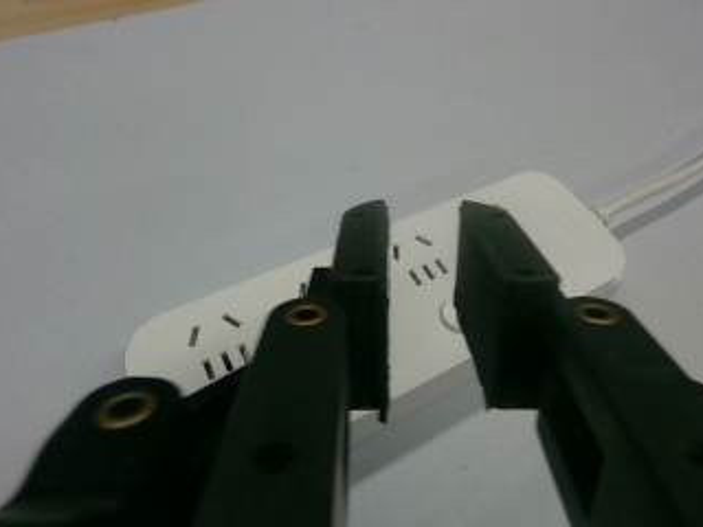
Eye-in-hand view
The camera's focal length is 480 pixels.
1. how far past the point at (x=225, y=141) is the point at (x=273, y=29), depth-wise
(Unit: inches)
2.9 inches
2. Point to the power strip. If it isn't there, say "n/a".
(x=570, y=236)
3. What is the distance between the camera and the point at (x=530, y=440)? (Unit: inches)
7.4 inches
